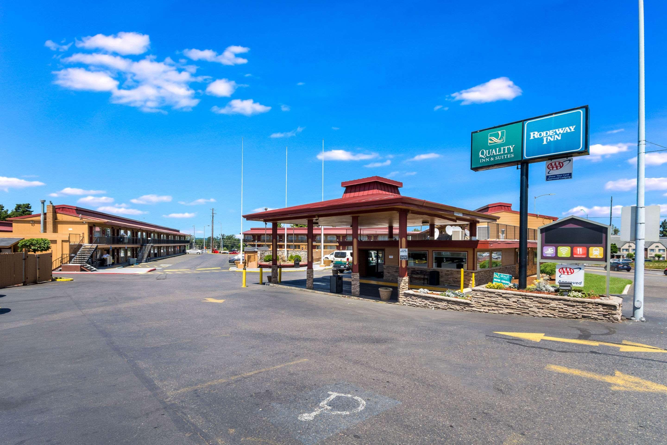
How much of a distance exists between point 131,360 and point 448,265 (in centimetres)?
2047

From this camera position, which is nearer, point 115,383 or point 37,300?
point 115,383

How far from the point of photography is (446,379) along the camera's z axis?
23.1ft

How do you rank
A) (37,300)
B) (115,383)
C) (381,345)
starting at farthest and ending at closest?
(37,300), (381,345), (115,383)

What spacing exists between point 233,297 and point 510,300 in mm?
13185

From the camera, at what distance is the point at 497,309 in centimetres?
1451

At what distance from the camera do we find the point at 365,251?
30547mm

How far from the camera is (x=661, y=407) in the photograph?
5887 millimetres

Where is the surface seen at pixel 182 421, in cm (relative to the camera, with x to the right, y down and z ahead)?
(-231, 304, 540)

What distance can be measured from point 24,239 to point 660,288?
5424cm

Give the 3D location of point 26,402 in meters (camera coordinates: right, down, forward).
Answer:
(-5.33, 3.12, 6.14)

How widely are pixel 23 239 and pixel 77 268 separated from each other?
546cm

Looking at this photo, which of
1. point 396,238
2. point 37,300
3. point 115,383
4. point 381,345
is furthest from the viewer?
point 396,238

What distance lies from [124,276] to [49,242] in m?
11.2

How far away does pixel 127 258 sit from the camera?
177ft

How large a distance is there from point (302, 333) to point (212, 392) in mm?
4541

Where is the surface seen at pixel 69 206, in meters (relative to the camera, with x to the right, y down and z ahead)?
(-32.86, -1.97, 43.97)

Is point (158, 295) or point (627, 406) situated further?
point (158, 295)

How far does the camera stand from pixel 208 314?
14000mm

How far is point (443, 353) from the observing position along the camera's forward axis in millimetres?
8711

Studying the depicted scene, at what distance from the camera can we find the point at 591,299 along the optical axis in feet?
41.9

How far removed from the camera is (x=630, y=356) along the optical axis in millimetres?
8523

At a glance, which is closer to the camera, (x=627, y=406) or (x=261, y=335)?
(x=627, y=406)
